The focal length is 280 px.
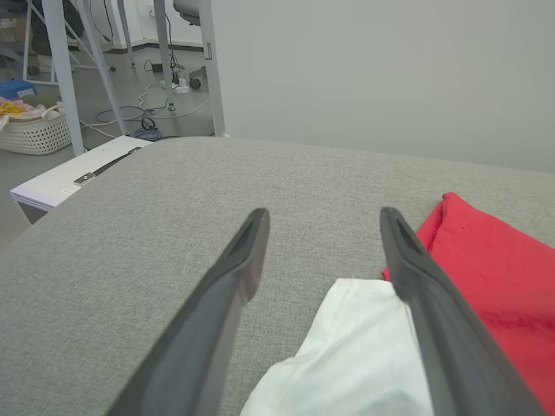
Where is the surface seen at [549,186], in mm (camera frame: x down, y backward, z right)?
(-30, -351, 388)

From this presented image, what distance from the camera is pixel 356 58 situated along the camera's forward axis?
563mm

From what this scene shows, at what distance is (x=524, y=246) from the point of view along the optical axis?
0.235 m

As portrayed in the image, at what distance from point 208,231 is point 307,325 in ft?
0.438

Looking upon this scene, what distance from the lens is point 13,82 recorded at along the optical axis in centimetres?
129.6

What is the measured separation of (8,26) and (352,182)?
2.767 meters

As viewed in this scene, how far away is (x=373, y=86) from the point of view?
0.588 m

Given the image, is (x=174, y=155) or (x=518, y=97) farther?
(x=518, y=97)

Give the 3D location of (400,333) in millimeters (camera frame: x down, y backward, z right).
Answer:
(85, -183, 83)

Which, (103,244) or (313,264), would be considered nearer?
(313,264)

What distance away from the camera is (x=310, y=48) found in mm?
577

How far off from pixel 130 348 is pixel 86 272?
0.299 ft

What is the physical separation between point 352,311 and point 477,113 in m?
0.595

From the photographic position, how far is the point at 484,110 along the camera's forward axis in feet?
1.814

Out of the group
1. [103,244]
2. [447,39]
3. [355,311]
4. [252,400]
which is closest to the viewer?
[252,400]

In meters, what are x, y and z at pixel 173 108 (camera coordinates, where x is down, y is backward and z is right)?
(-0.549, -1.607, -0.567)

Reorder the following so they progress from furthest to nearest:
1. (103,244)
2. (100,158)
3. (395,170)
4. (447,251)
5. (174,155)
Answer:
(100,158)
(174,155)
(395,170)
(103,244)
(447,251)

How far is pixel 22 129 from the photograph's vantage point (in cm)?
108.5

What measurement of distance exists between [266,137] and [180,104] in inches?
45.74

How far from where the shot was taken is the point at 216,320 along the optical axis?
6.8cm

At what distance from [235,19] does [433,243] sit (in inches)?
23.36

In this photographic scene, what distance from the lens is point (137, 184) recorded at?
1.209 ft

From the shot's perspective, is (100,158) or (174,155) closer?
(174,155)
